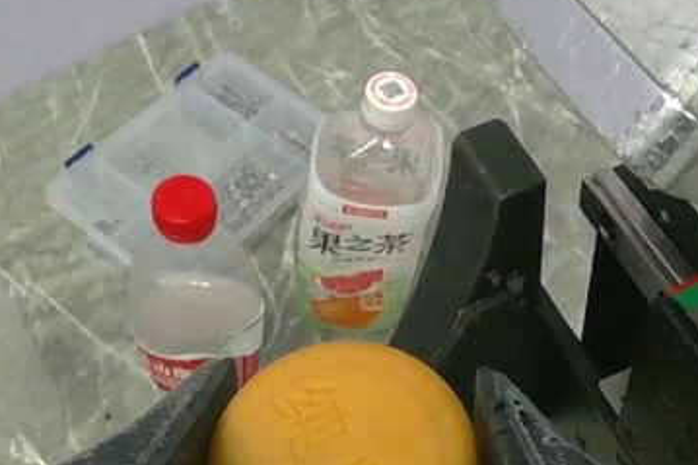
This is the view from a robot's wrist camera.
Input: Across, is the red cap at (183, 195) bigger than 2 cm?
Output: yes
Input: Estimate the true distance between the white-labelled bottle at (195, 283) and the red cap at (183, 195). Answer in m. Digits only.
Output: 0.064
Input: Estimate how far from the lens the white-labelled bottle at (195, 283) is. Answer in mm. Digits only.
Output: 456
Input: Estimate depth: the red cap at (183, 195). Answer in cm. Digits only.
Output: 40.9
